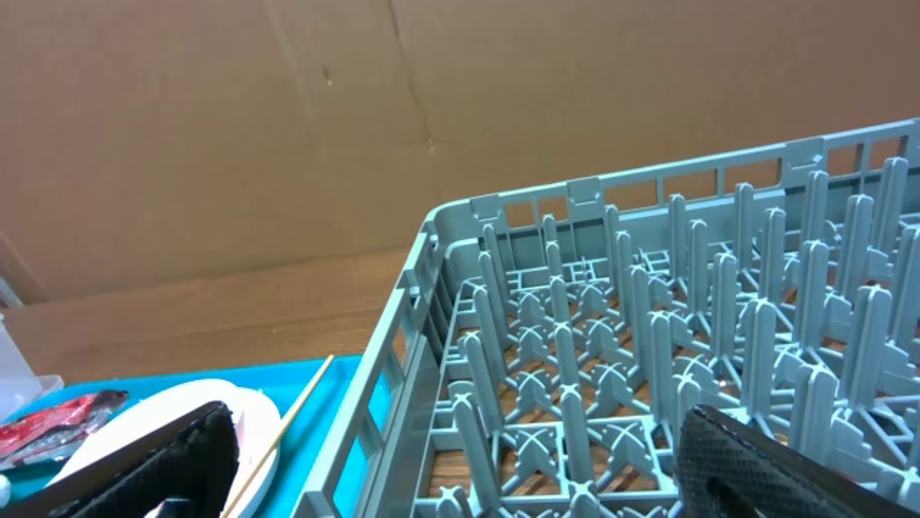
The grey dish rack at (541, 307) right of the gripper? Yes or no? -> yes
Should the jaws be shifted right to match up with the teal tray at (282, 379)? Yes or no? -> no
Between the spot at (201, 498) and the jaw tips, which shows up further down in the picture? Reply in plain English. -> The spot at (201, 498) is further down in the picture.
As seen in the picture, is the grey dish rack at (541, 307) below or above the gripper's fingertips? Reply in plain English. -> In the picture, the grey dish rack at (541, 307) is above the gripper's fingertips.
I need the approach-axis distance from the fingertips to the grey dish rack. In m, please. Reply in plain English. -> 0.278 m along the approach axis.
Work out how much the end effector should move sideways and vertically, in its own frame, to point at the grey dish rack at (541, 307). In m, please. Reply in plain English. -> Move the gripper 0.072 m to the right and 0.136 m down.
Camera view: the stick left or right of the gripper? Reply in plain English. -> Left for the stick.
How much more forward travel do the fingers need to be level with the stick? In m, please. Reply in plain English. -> Looks like 0.241 m.
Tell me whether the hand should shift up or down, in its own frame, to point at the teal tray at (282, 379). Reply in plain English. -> To aim directly at the teal tray at (282, 379), the end effector must shift, in its own frame, down.
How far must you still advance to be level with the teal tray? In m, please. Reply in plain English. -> 0.272 m or so.
